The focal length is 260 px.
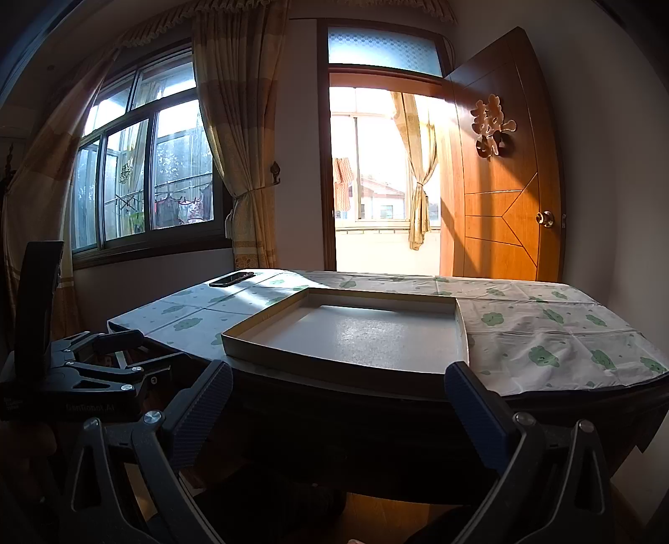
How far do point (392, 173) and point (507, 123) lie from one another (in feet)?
7.10

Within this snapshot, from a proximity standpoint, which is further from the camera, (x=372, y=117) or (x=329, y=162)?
(x=372, y=117)

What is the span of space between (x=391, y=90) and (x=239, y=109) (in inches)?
39.85

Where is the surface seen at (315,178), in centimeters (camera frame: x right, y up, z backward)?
(-11.4, 57.7, -126.8)

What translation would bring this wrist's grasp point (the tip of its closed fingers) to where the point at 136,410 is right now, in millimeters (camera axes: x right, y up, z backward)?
(-100, -24, 43)

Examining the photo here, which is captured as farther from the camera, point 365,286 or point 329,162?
point 329,162

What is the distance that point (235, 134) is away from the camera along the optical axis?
1061 mm

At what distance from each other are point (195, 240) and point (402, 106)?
2.78m

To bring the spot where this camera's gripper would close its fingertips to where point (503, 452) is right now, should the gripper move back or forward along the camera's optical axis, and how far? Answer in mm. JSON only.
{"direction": "back", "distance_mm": 75}

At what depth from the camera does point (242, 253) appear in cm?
120.4

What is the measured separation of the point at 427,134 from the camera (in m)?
2.65

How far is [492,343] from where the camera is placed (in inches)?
12.13

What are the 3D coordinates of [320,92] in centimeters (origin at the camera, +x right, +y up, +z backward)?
(-9.4, 110.1, -113.4)

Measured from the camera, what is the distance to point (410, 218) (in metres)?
2.95

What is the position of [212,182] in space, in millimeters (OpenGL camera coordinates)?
(-691, 584, -1214)

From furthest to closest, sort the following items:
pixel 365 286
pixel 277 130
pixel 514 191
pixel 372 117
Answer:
pixel 372 117 → pixel 277 130 → pixel 514 191 → pixel 365 286

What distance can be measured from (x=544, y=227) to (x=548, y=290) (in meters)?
0.40

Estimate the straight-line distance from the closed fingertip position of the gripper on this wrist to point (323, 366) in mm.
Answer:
128

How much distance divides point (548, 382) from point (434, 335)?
0.595ft

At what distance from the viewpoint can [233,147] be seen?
1.07 meters

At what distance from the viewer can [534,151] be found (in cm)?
68.2

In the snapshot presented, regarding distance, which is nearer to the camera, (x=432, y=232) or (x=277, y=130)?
(x=277, y=130)

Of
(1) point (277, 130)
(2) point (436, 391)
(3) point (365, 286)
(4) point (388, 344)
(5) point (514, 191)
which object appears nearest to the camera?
(2) point (436, 391)

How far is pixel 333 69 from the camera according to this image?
1.11 m

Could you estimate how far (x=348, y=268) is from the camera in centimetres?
299.8

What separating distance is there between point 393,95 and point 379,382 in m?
3.34

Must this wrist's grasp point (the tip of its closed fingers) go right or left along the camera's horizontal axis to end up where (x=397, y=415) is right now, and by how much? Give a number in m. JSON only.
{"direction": "right", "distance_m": 0.056}
